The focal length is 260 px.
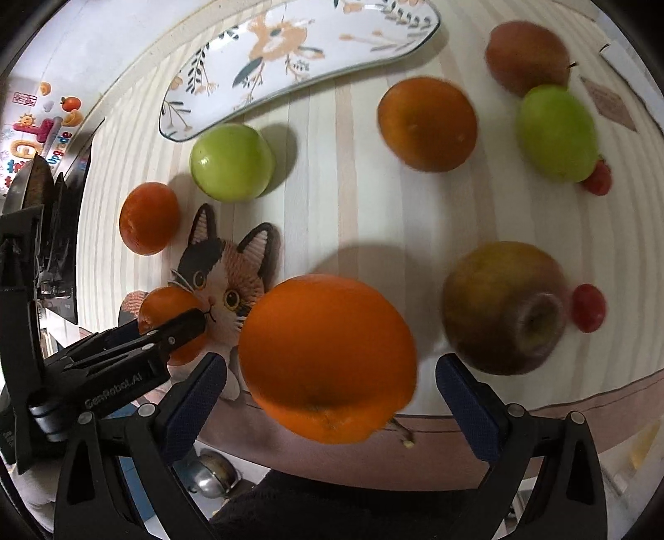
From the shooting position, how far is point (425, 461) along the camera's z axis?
13.8 centimetres

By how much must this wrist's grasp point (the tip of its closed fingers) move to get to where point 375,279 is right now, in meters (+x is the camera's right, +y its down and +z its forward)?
(0.026, -0.038, 0.021)

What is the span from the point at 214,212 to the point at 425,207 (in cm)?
15.7

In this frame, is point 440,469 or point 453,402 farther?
point 440,469

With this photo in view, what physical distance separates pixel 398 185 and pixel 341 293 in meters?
0.084

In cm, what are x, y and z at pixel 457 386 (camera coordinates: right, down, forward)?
(5.2, 4.2, 8.9)

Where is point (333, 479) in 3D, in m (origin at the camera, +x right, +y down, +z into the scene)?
(0.003, 0.155, 0.160)

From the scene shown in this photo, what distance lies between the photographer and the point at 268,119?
0.562 ft

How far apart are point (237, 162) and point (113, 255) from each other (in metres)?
0.266

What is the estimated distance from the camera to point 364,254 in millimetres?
151

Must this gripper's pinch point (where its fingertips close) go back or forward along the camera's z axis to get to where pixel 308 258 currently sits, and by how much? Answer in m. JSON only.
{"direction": "forward", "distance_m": 0.033}

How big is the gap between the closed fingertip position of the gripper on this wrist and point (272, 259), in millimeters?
77

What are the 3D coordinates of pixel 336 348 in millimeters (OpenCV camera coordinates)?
(2, 24, 93)

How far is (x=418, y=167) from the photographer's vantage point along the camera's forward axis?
120 mm

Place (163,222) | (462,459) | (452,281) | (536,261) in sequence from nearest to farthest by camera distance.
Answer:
(536,261)
(452,281)
(462,459)
(163,222)

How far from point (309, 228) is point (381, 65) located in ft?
0.465

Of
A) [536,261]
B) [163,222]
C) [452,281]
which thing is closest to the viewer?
[536,261]

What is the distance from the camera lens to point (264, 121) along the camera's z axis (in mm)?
172

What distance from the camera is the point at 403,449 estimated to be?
0.143m

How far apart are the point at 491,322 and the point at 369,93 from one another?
16.6 cm

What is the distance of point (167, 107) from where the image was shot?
183mm

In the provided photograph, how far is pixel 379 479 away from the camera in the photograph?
14.9 centimetres

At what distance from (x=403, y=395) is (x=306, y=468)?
0.133 metres

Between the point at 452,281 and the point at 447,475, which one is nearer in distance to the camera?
the point at 452,281

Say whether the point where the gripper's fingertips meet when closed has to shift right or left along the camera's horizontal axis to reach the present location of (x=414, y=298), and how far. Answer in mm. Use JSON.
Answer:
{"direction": "right", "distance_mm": 48}

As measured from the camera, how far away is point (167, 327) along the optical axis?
12.9 centimetres

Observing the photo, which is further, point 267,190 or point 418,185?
point 267,190
